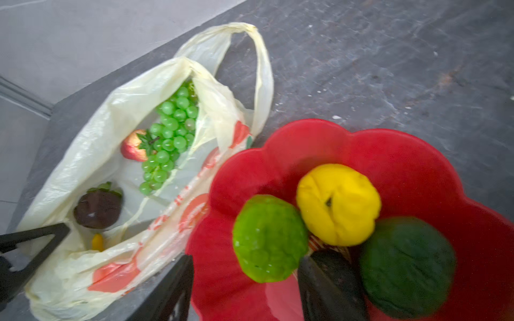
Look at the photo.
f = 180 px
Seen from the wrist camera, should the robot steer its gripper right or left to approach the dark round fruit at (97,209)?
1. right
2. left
2
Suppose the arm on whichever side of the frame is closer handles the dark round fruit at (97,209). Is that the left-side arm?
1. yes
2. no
1
